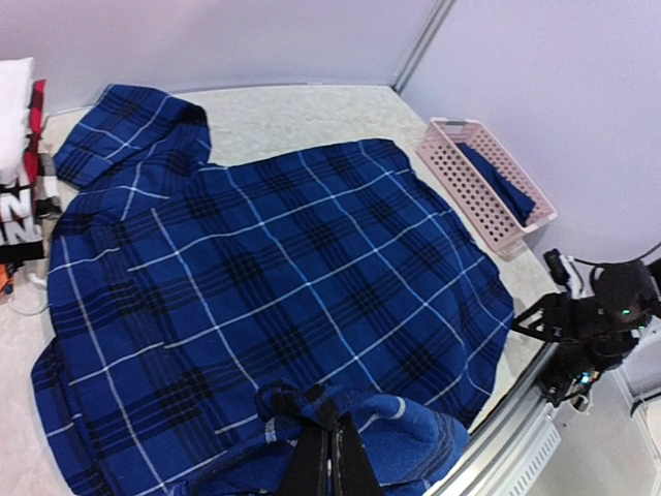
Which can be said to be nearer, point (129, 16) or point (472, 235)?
point (129, 16)

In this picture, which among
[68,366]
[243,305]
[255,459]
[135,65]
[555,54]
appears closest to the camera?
[255,459]

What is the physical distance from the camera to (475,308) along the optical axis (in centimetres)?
50.1

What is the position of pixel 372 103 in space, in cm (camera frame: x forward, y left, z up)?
(77.1, -10.3, 32.2)

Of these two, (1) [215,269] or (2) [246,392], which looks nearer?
(2) [246,392]

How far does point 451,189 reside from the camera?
2.150 feet

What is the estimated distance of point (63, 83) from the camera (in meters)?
0.421

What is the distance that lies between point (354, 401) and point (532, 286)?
2.140 feet

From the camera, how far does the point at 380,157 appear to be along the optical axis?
626 mm

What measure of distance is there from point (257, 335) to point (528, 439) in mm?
421

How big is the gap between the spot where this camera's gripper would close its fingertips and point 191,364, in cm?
27.6

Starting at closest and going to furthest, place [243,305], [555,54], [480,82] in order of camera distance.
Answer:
1. [243,305]
2. [555,54]
3. [480,82]

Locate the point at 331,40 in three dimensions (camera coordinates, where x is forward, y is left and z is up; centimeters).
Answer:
(67.1, -0.6, 43.3)

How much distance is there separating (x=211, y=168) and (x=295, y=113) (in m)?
0.245

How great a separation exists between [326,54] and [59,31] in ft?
1.762

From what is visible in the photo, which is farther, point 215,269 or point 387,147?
point 387,147

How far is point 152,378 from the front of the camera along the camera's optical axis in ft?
0.956

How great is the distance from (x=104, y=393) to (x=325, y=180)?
427 mm

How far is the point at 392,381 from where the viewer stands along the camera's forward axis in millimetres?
390

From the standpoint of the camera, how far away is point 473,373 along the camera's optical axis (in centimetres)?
42.3

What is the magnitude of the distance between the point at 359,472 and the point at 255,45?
2.268 feet

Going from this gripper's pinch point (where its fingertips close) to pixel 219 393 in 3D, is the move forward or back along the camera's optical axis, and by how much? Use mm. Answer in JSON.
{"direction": "forward", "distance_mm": 223}

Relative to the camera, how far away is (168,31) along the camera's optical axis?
471mm

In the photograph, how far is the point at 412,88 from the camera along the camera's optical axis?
891 millimetres

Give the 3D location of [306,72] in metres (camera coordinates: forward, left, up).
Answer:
(0.713, 0.048, 0.373)

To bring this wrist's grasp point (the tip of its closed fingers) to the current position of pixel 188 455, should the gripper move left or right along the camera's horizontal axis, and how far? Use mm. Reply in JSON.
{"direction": "left", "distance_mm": 129}

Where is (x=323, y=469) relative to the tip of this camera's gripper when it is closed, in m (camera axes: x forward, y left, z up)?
(-0.030, 0.001, 0.006)
